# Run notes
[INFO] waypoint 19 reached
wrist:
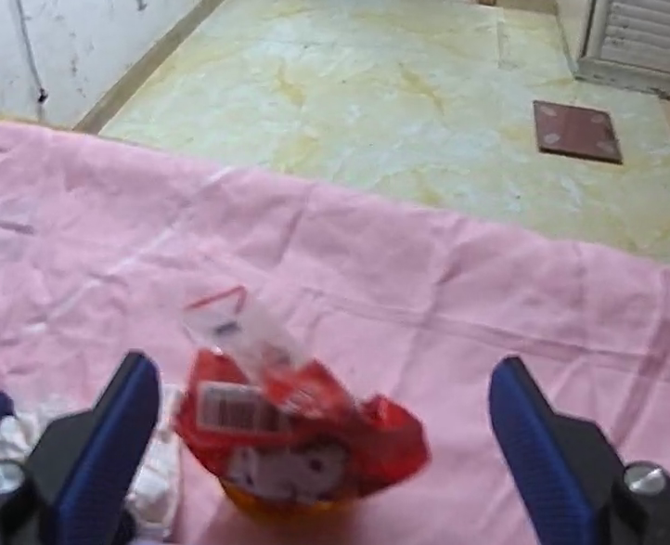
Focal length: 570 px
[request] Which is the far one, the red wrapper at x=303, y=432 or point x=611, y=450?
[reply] The red wrapper at x=303, y=432, by depth.
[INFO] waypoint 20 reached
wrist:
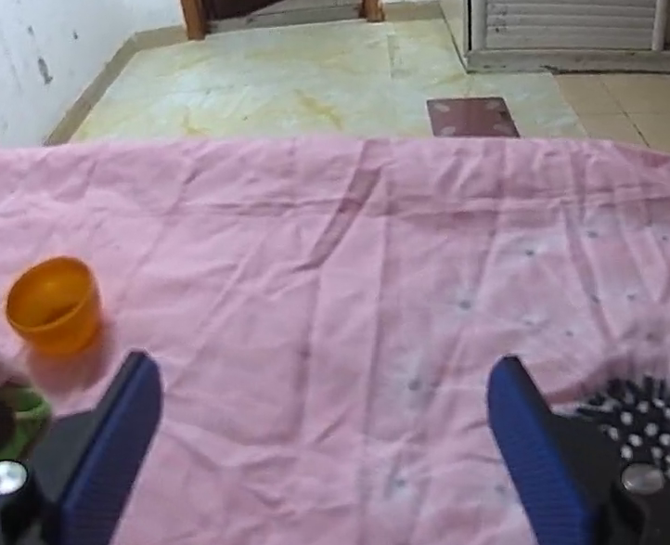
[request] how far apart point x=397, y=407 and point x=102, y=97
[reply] It's about 2.302 m.
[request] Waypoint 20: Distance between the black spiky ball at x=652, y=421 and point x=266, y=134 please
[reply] They're about 1.693 m apart.
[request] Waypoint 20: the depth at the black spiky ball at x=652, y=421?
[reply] Looks like 0.163 m.
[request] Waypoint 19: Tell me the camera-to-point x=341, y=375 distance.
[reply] It's 0.194 m away.
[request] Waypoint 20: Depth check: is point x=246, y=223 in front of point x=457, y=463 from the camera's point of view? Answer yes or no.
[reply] No.
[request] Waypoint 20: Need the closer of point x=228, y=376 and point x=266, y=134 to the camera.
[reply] Looks like point x=228, y=376.
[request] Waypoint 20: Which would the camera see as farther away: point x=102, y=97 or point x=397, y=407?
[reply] Point x=102, y=97 is more distant.
